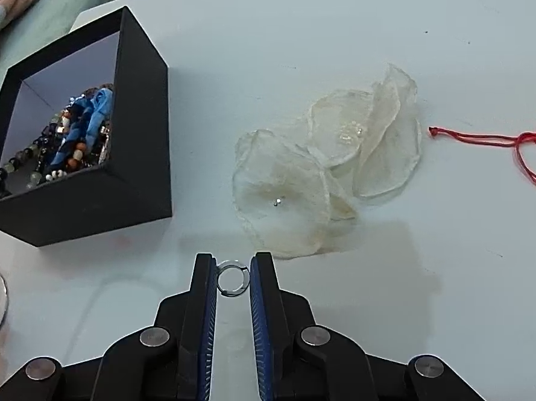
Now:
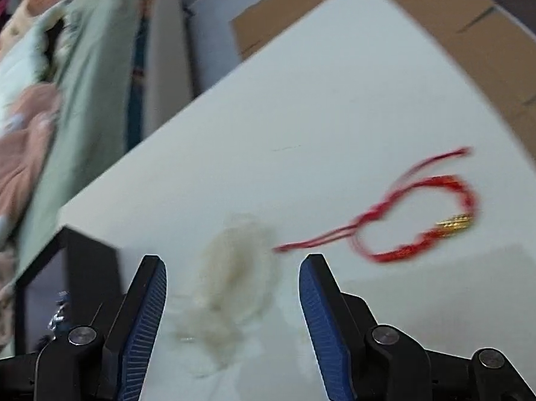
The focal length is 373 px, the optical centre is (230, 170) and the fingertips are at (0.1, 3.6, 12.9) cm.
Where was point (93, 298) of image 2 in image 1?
[135, 109]
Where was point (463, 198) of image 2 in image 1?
out of view
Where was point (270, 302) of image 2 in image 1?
[405, 186]
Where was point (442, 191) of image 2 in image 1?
out of view
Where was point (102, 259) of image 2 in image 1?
[153, 71]
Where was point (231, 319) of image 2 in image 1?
[359, 190]
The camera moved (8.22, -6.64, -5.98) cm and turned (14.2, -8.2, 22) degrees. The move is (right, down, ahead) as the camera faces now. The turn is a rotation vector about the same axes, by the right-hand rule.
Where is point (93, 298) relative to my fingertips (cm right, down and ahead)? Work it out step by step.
In image 1: (135, 109)
Lens distortion: too large to triangulate
Estimated depth: about 25.5 cm
Right of the camera: about -10.3 cm
Down from the camera: about 9.7 cm
From the fingertips = (right, down, depth) - fingertips = (-10.3, 9.7, 25.5) - (0.1, 3.6, 12.9) = (-10.4, 6.1, 12.6) cm
If I closed now, would that point be between the fingertips? no
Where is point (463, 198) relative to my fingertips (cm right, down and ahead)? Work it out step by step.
In image 1: out of view, so can't triangulate
Estimated depth: about 15.0 cm
Right of the camera: about 11.0 cm
Down from the camera: about 1.3 cm
From the fingertips = (right, down, depth) - fingertips = (11.0, 1.3, 15.0) - (0.1, 3.6, 12.9) = (10.9, -2.3, 2.1) cm
If I closed now, would that point be between the fingertips? no
